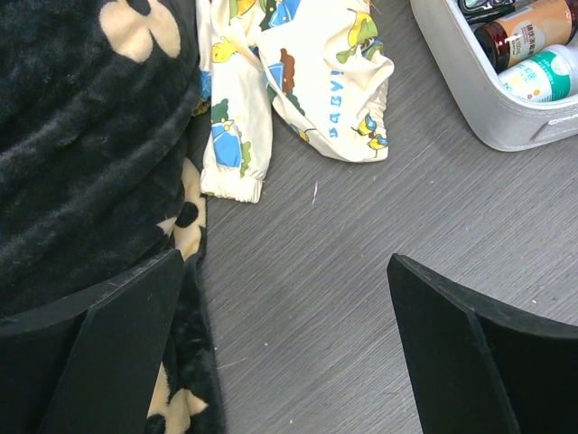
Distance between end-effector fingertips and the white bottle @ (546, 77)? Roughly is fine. 0.27 m.
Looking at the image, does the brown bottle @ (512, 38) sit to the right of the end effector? Yes.
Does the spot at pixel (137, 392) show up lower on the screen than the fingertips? Yes.
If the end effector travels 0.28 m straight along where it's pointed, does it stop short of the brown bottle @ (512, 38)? No.
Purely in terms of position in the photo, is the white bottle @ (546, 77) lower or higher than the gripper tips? Higher.
